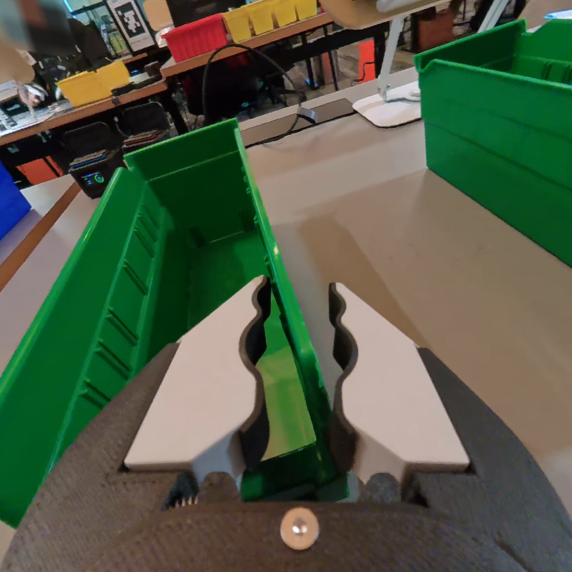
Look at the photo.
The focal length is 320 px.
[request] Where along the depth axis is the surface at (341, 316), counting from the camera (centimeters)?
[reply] I'd say 11.0 centimeters.
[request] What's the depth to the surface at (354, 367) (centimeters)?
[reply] Maybe 8.4 centimeters.
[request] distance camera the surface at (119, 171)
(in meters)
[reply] Looks like 0.266 meters.
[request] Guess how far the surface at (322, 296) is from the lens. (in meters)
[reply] Roughly 0.250 meters.
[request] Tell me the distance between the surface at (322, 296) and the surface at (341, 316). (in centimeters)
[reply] About 14.0 centimeters, straight-line.
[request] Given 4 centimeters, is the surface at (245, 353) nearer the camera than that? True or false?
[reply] false
